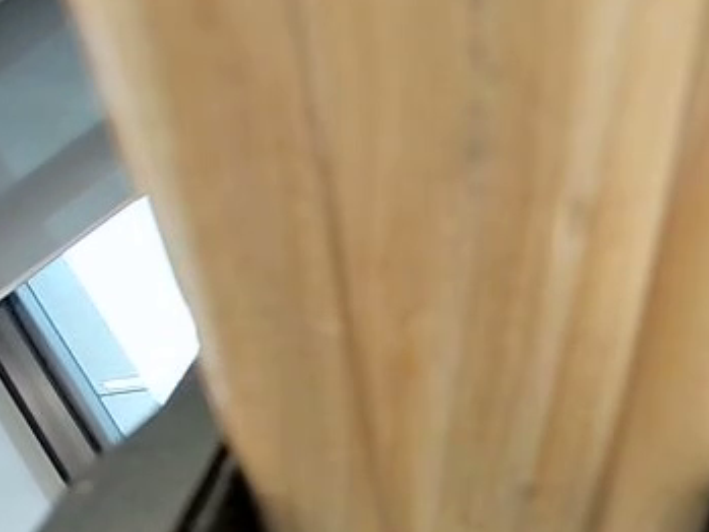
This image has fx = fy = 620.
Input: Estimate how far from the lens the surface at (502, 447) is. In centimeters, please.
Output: 5.6
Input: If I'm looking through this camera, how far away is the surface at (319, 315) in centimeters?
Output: 5.4
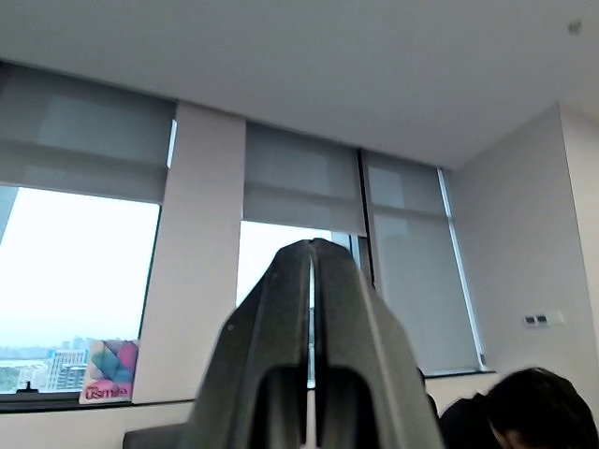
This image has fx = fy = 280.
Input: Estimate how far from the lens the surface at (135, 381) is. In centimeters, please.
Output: 140.7
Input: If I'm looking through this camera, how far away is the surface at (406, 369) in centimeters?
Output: 5.7
